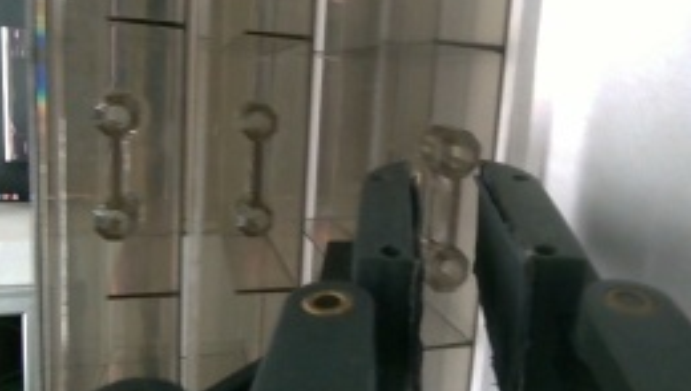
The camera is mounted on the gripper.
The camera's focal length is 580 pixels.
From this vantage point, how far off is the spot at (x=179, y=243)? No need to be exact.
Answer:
16 cm
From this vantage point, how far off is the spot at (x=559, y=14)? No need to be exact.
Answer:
12 cm
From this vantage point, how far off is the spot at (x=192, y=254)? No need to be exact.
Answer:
16 cm
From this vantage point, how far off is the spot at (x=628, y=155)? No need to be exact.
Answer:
10 cm
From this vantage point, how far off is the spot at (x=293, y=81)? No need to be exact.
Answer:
15 cm
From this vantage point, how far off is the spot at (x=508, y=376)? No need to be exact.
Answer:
8 cm
